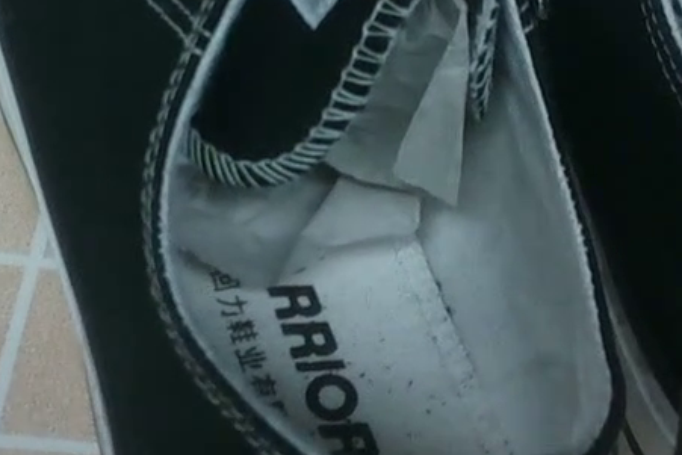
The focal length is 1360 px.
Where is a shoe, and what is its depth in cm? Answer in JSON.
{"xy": [260, 67], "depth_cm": 21.3}
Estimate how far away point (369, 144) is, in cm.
21.9
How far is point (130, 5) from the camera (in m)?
0.23
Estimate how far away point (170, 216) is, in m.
0.19
